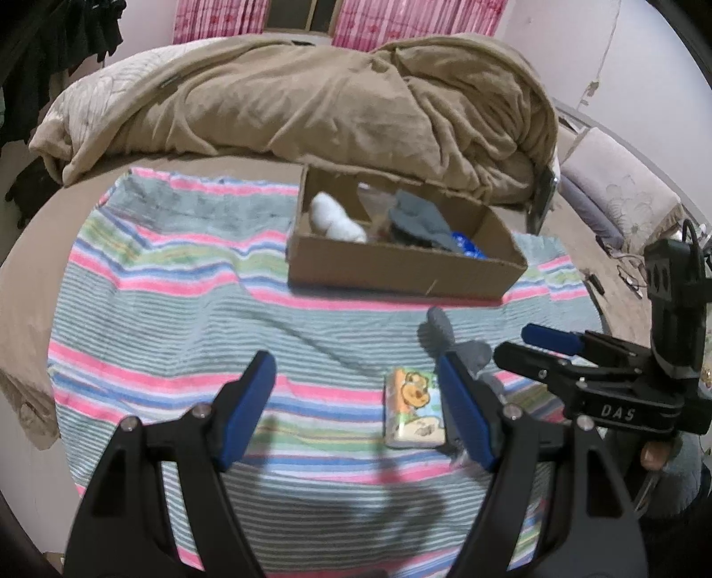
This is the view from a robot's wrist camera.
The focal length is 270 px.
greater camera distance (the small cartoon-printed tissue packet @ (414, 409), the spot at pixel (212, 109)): The spot at pixel (212, 109)
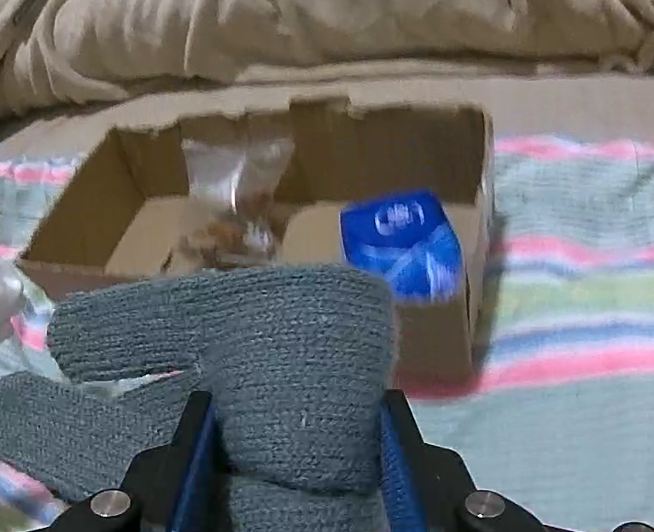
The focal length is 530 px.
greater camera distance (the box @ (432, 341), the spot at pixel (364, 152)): The spot at pixel (364, 152)
